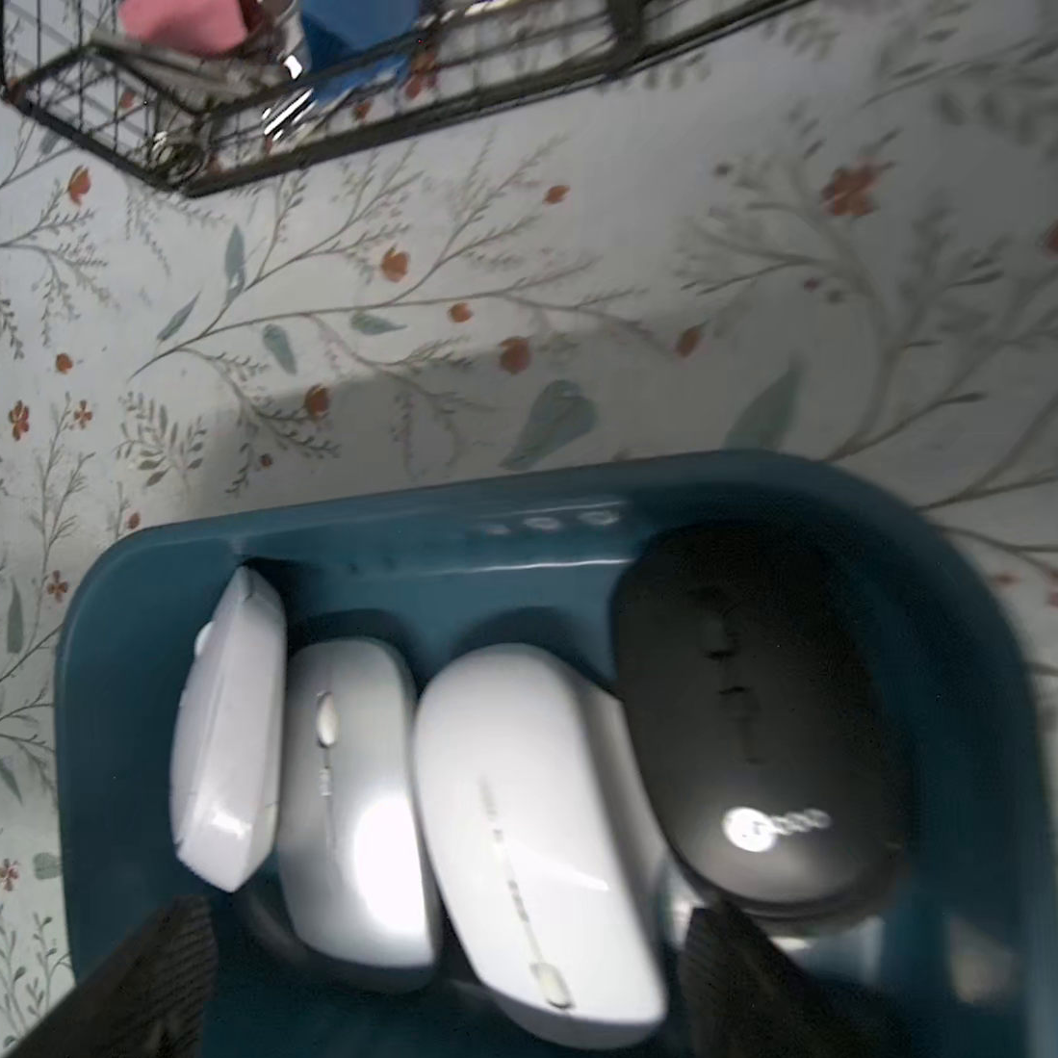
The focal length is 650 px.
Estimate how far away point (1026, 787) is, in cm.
10.9
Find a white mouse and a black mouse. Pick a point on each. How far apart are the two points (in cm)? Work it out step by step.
White mouse: at (530, 841), depth ≈ 17.7 cm
Black mouse: at (755, 731), depth ≈ 16.0 cm
Offset in the image plane ≈ 6.2 cm
Depth offset = 17.7 − 16.0 = 1.7 cm
Distance = √(offset in the image plane² + depth offset²) = √(6.2² + 1.7²) = 6.4 cm
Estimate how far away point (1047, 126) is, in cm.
15.7
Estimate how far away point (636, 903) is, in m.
0.173
